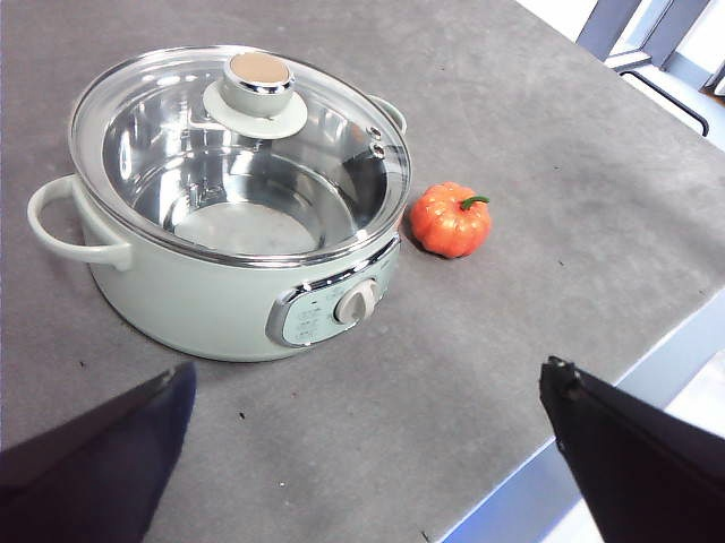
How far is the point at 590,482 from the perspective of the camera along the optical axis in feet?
0.36

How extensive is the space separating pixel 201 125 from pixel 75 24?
35.9cm

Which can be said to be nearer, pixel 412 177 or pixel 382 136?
pixel 382 136

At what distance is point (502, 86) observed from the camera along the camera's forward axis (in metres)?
0.83

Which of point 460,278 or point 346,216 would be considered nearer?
point 346,216

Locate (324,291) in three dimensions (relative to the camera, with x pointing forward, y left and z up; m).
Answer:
(0.345, 0.031, -0.013)

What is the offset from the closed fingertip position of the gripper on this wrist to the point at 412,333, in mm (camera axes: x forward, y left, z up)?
(345, -39, -30)

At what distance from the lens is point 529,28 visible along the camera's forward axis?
100.8 cm

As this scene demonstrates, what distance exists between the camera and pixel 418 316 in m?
0.49

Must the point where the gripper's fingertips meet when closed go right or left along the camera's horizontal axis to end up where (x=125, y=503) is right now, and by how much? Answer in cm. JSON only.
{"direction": "left", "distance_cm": 4.7}

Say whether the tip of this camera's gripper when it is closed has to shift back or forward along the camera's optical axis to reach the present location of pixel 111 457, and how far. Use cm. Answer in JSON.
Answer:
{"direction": "back", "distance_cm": 3.9}

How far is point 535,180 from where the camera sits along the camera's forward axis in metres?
0.68

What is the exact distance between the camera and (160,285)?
0.33 m

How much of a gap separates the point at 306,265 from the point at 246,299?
45 mm

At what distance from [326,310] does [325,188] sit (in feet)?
0.57

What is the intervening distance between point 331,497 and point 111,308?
232 millimetres

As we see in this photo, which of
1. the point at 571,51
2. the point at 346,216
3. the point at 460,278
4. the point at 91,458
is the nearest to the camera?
the point at 91,458

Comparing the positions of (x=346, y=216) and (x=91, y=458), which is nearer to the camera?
(x=91, y=458)

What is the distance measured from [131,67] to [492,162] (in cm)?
44.9

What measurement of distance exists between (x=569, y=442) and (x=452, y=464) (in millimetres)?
310

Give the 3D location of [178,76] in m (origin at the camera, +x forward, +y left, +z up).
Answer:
(0.426, 0.158, 0.162)

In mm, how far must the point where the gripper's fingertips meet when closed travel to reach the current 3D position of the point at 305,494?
272

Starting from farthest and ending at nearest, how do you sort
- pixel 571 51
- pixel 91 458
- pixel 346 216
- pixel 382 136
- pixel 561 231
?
pixel 571 51
pixel 561 231
pixel 346 216
pixel 382 136
pixel 91 458

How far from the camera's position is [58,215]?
0.47m

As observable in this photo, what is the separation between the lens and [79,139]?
13.52 inches

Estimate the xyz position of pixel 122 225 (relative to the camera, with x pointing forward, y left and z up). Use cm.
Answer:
(31.1, 14.9, 2.8)

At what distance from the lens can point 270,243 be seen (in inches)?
19.40
